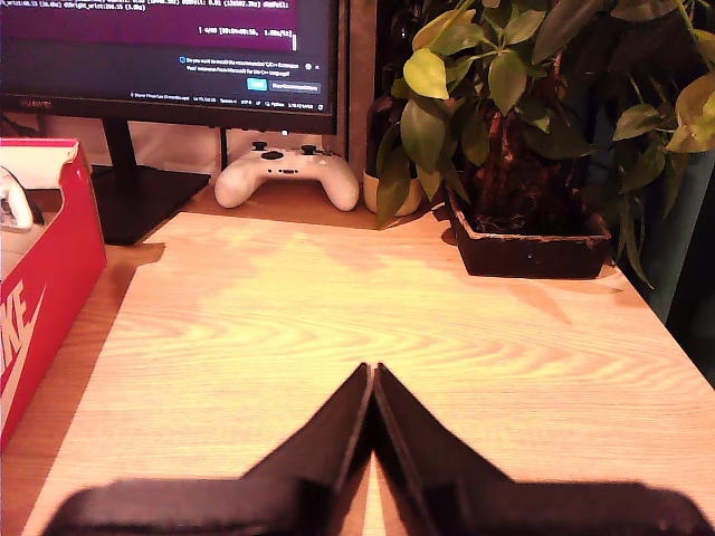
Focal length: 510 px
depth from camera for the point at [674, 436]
The depth is 12.0 in.
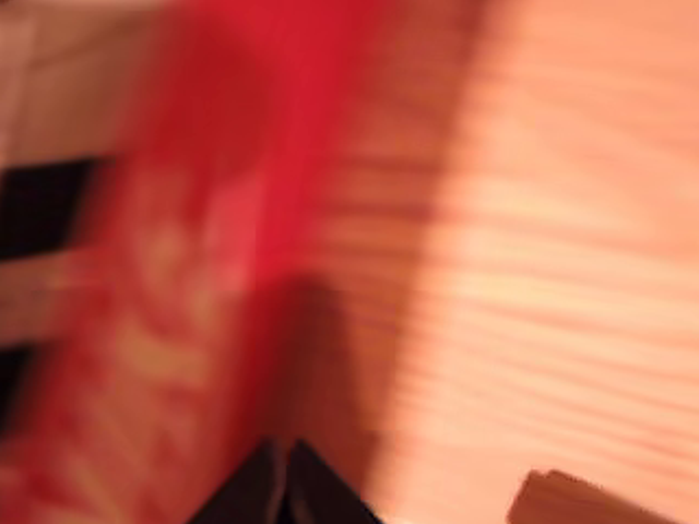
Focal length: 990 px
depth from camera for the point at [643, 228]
The depth is 8.0 in.
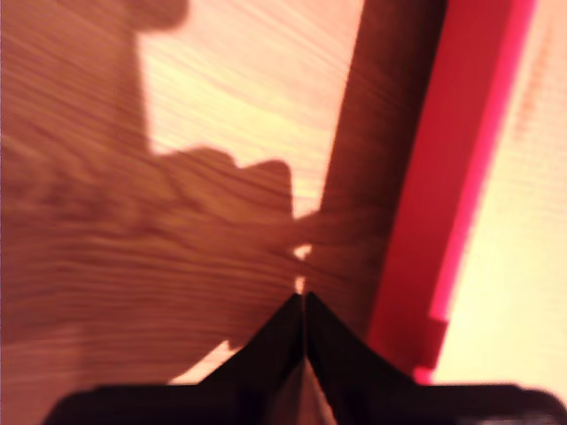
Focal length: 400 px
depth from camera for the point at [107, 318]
The depth is 4.7 in.
